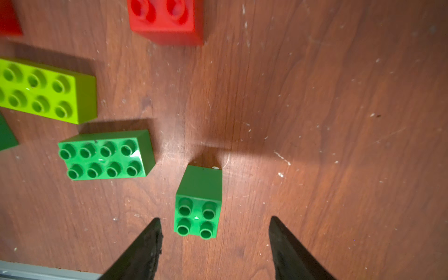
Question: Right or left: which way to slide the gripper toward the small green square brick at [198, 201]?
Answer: Left

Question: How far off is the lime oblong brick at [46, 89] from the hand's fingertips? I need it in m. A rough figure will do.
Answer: 0.14 metres

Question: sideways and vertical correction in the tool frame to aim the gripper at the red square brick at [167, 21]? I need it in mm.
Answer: Left by 25 millimetres and up by 101 millimetres

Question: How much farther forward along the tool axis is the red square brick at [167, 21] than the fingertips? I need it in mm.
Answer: 28 millimetres

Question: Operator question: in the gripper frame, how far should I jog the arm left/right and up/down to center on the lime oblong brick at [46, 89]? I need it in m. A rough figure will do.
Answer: Left by 0.12 metres and up by 0.07 metres

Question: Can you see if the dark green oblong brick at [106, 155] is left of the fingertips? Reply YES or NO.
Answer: YES

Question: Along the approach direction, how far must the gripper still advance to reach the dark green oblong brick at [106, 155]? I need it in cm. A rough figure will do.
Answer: 4 centimetres

